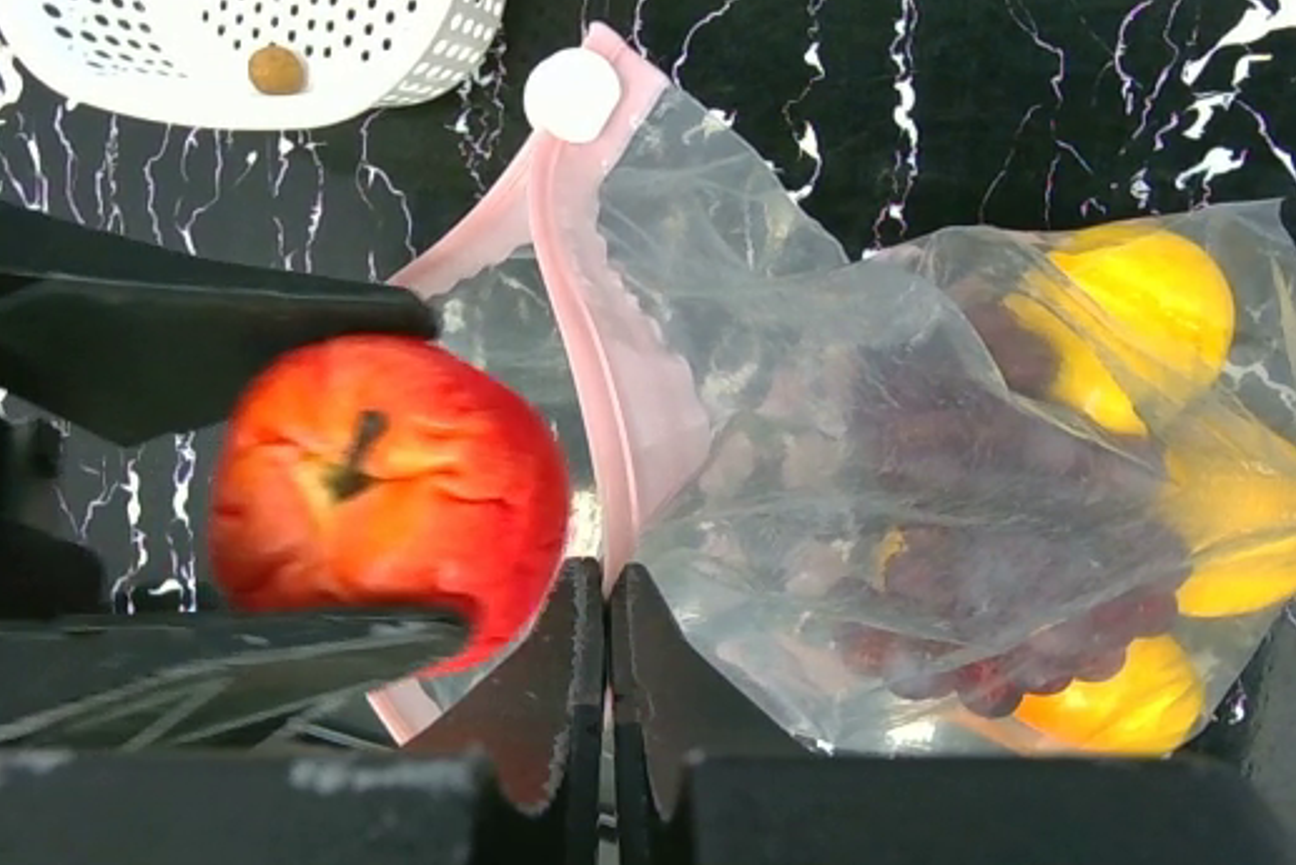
width of the food near (389, 477)? Tell me briefly. -> I'd put it at 59 mm.
Which is the closer of the two, the food near (389, 477) or the bag? Tell me briefly. -> The food is in front.
